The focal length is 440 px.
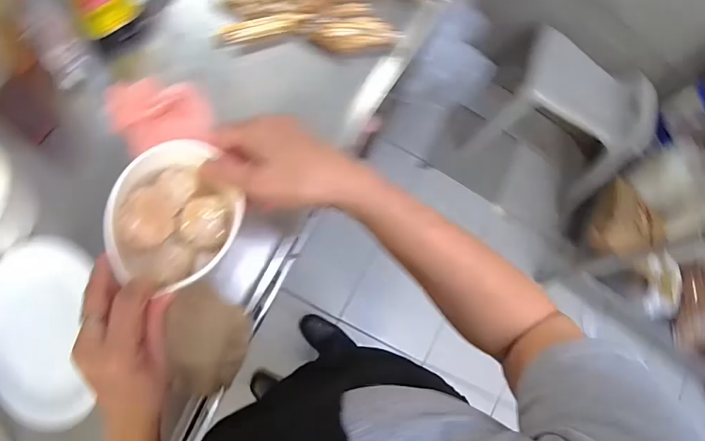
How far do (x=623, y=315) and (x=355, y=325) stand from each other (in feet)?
3.05

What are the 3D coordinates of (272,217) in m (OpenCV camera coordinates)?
(-0.083, -0.004, 0.449)

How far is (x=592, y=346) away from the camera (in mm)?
232

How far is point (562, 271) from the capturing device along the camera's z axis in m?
1.33

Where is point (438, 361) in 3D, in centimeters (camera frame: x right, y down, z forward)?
(27.0, 44.0, 129.4)

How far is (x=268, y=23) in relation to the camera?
19.55 inches

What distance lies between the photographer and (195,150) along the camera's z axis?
0.31 m

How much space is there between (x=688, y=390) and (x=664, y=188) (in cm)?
92.7

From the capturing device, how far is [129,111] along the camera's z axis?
43.4 centimetres

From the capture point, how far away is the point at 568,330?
0.30 m

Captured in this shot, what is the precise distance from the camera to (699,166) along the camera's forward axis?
100.5cm

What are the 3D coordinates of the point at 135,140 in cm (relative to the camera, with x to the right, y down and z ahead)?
(-24.4, -9.6, 44.1)

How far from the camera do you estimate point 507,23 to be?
1.11m

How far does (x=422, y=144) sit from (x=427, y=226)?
1218mm

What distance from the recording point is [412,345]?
1.33 meters

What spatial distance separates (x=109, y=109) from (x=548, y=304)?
49.3 centimetres

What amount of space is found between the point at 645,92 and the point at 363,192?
4.022 feet
